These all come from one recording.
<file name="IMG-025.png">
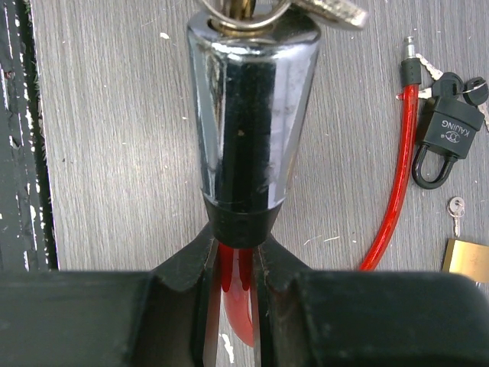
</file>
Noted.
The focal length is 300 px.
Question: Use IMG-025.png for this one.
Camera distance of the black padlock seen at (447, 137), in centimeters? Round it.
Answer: 29 cm.

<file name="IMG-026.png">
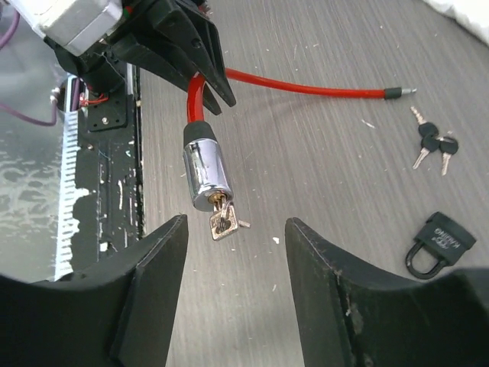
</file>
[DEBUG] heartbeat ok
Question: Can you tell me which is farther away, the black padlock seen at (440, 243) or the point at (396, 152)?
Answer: The point at (396, 152).

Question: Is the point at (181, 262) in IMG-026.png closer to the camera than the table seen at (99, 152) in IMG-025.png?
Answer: Yes.

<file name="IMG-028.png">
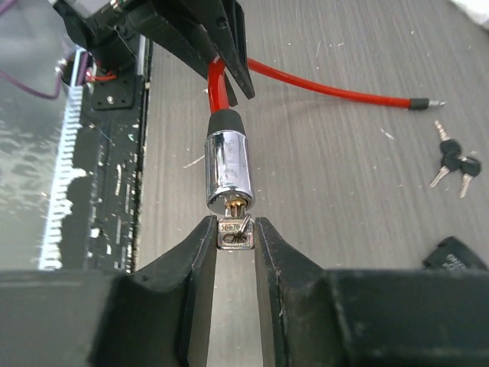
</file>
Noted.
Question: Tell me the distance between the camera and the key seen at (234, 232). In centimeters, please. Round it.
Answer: 14 cm.

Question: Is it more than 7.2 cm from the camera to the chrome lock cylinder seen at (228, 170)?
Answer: Yes.

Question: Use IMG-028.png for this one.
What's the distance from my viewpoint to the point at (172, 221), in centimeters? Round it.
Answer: 42 cm.

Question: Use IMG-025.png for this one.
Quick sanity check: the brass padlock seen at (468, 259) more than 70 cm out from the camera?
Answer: No.

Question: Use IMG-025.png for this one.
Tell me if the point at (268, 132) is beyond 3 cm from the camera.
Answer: Yes.

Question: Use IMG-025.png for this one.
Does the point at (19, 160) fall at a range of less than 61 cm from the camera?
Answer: Yes.

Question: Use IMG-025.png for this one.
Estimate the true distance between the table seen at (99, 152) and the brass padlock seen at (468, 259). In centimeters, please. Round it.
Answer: 38 cm.

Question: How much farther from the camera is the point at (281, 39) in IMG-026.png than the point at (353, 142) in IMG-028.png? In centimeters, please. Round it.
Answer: 11 cm.

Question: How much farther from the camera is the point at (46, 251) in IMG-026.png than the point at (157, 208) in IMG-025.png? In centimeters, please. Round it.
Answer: 16 cm.

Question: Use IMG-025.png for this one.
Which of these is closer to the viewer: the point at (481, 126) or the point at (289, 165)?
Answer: The point at (289, 165).

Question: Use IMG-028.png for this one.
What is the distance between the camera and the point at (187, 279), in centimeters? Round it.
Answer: 7 cm.

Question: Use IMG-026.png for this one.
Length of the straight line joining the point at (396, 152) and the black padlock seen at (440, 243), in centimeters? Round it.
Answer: 15 cm.

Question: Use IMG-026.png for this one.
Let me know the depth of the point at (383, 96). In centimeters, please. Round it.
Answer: 49 cm.

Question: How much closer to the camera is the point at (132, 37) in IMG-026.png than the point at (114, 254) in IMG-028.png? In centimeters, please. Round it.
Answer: 19 cm.

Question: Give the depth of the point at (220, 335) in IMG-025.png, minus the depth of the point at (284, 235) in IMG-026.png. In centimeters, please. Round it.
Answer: -13 cm.

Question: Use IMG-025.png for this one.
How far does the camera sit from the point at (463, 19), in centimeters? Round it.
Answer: 32 cm.

